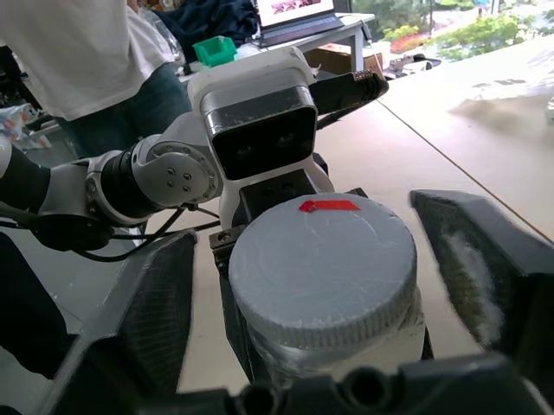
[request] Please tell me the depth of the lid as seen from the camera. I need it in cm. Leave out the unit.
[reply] 8.2
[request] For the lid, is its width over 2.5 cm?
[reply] yep
